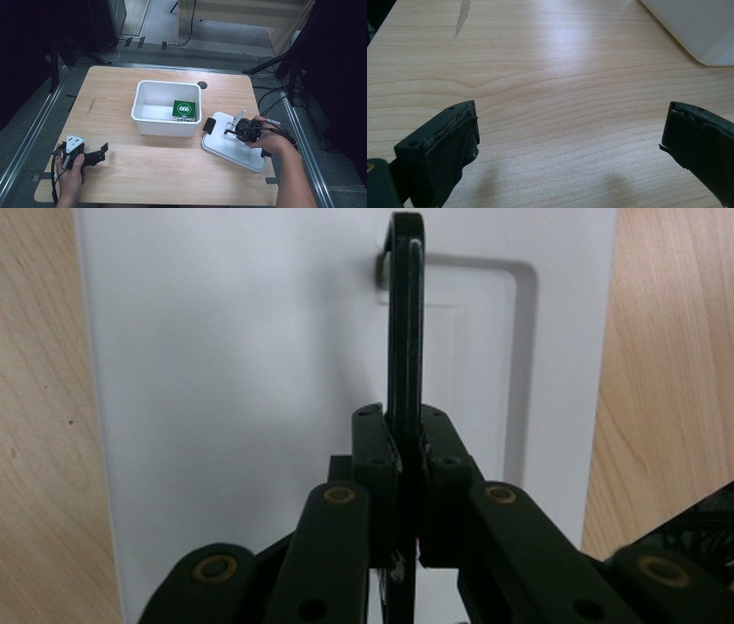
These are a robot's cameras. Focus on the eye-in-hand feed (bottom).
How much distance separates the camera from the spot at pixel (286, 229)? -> 13.5 centimeters.
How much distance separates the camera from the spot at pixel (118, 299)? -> 12.6 centimeters.
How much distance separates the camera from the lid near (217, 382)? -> 13.8 centimeters.
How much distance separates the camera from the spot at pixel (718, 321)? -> 19.0 centimeters.
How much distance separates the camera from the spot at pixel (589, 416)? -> 18.0 centimeters.
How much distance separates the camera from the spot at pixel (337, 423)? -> 15.1 centimeters.
